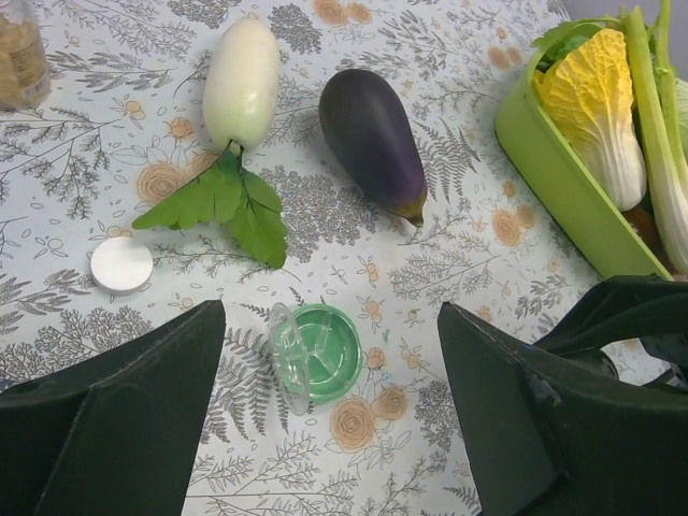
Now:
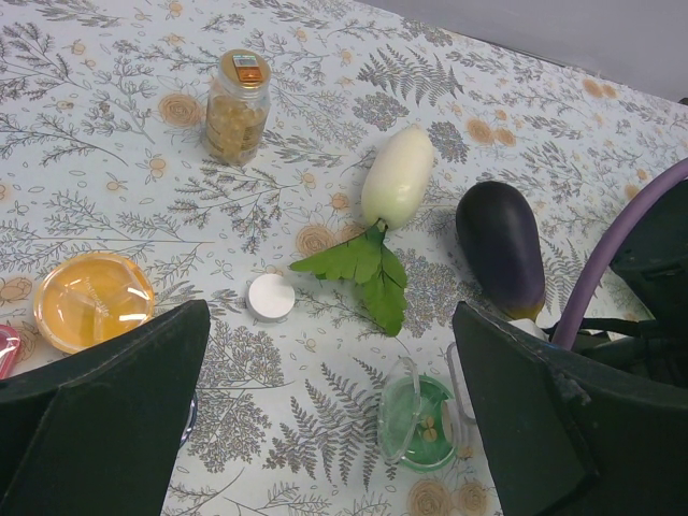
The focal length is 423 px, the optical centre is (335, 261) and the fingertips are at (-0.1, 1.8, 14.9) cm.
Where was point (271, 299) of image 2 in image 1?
[122, 268]
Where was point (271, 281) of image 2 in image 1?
[117, 246]
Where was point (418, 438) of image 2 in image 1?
[322, 367]
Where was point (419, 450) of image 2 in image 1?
[329, 378]
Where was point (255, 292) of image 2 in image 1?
[100, 265]
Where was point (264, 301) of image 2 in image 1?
[115, 272]
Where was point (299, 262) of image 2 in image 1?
[144, 216]
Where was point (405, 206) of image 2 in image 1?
[256, 120]
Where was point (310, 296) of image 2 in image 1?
[172, 250]
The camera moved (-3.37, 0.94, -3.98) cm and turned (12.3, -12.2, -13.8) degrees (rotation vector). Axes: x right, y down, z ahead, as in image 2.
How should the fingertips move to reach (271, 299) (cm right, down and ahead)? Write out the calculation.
In image 1: (122, 268)
Lens distortion: small
With the camera's turn undone = (122, 268) rotated by (-12.3, 12.2, 13.8) degrees = (216, 318)
Shift in x = 216 - 271 = -55 px
Pixels from centre = 216 - 335 = -119 px
Depth = (focal length * move right - pixels from centre * move ahead) / shift = (423 * (-3.37) - (-119) * (-3.98)) / (-55) = (-1425.51 - 473.62) / (-55) = -1899.13 / (-55) = 34.5 cm
Right of the camera = (x - centre x) * depth / focal length = (271 - 335) * 34.5 / 423 = -5.2 cm
Down from the camera = (y - centre y) * depth / focal length = (299 - 261) * 34.5 / 423 = 3.1 cm
From the fingertips = (right, down, depth) - fingertips = (-5.2, 3.1, 34.5) - (-0.1, 1.8, 14.9) = (-5.1, 1.3, 19.6) cm
If I closed now, would that point be between the fingertips? no
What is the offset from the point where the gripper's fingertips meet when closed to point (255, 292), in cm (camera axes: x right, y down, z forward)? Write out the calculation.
In image 1: (100, 265)
Lens distortion: small
With the camera's turn undone = (100, 265) rotated by (-12.3, 12.2, 13.8) degrees = (199, 310)
Shift in x = 199 - 255 = -56 px
Pixels from centre = 199 - 335 = -136 px
Depth = (focal length * move right - pixels from centre * move ahead) / shift = (423 * (-3.37) - (-136) * (-3.98)) / (-56) = (-1425.51 - 541.28) / (-56) = -1966.79 / (-56) = 35.1 cm
Right of the camera = (x - centre x) * depth / focal length = (255 - 335) * 35.1 / 423 = -6.6 cm
Down from the camera = (y - centre y) * depth / focal length = (292 - 261) * 35.1 / 423 = 2.6 cm
From the fingertips = (right, down, depth) - fingertips = (-6.6, 2.6, 35.1) - (-0.1, 1.8, 14.9) = (-6.5, 0.8, 20.2) cm
If I closed now, would that point be between the fingertips? no
